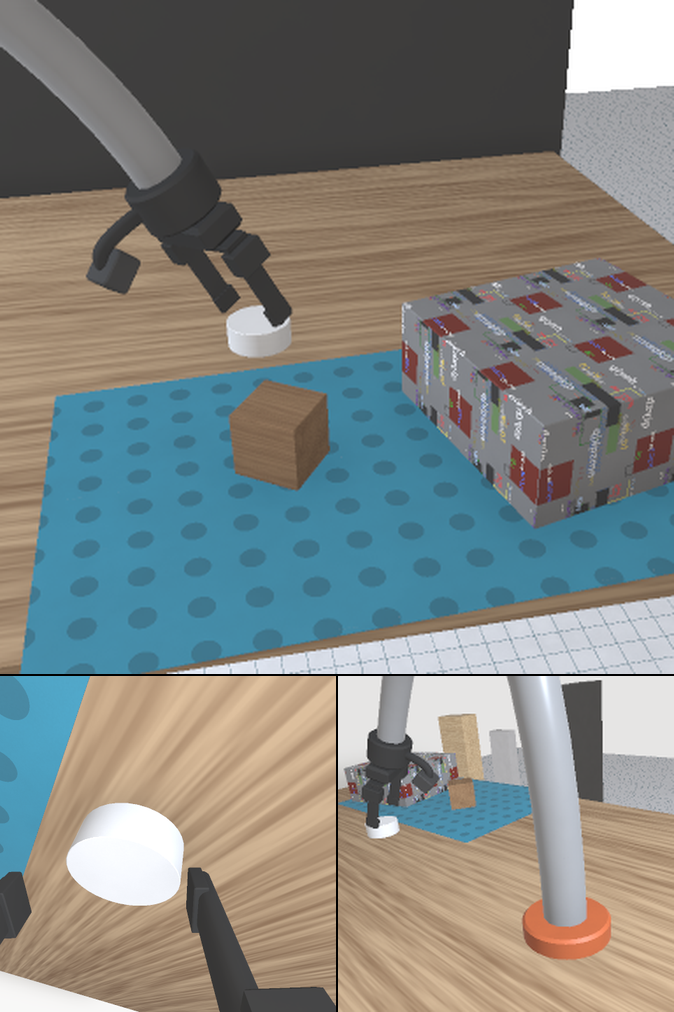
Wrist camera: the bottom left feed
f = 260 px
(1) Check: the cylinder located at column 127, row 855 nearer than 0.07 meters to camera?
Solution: no
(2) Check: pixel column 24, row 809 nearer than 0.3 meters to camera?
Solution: yes
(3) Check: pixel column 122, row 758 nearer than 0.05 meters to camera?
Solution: no
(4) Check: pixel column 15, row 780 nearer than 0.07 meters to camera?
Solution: no
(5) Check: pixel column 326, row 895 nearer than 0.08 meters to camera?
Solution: no
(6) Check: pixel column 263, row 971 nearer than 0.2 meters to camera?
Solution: no
